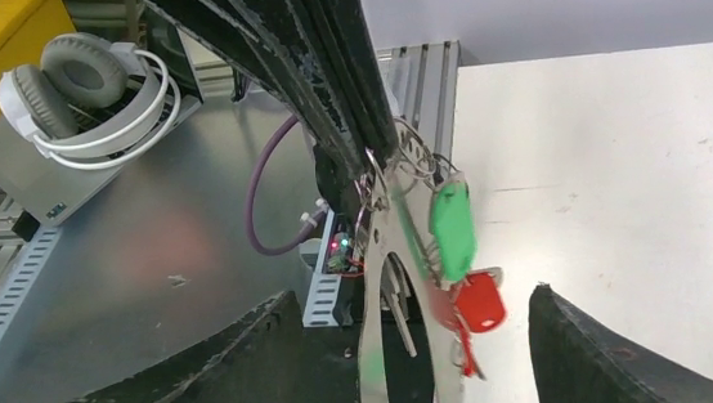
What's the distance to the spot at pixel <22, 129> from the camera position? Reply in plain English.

About 721 mm from the camera.

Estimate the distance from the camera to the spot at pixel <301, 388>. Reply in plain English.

Approximately 471 mm.

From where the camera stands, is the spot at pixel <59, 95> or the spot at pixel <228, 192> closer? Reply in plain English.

The spot at pixel <228, 192> is closer.

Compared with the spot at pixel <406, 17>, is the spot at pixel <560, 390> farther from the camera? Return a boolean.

false

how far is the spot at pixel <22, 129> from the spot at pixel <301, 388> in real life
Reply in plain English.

It's about 497 mm.

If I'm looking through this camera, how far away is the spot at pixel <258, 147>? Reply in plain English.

Looks like 700 mm.

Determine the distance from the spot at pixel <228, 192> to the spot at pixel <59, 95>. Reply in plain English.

Straight line: 294 mm.

